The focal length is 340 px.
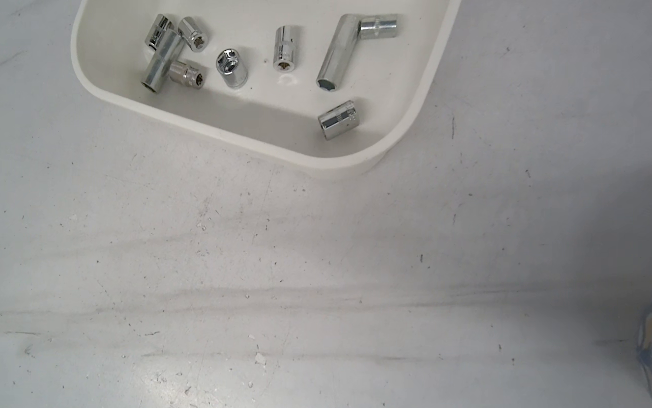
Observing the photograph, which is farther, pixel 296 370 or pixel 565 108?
pixel 565 108

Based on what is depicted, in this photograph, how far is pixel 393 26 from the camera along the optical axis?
0.263m

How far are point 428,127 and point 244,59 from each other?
0.151 m

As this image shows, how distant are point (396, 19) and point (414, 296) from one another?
0.179 m

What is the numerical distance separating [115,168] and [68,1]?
0.184m

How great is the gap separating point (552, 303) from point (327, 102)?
0.615 feet

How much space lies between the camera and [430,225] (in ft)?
0.799

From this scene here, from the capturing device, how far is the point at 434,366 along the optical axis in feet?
0.737

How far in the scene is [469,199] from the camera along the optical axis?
24.5 centimetres

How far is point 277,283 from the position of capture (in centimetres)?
24.4

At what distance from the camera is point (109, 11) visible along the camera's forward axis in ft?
0.833

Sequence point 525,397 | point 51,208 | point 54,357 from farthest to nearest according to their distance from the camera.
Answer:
point 51,208 > point 54,357 > point 525,397

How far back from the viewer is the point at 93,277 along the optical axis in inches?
10.12

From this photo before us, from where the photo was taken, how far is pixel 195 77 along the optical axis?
0.901 feet

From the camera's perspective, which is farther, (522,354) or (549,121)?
(549,121)

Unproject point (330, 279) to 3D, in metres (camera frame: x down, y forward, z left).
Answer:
(0.050, 0.241, -0.001)

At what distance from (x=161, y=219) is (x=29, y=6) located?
278 millimetres

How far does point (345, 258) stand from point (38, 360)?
0.900 feet

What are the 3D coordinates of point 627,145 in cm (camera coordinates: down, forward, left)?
(-3.0, 24.4, -17.4)

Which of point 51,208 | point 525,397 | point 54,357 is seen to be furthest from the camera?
point 51,208

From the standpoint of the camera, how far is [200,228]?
258 mm

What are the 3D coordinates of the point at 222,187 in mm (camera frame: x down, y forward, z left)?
(-12, 263, 84)
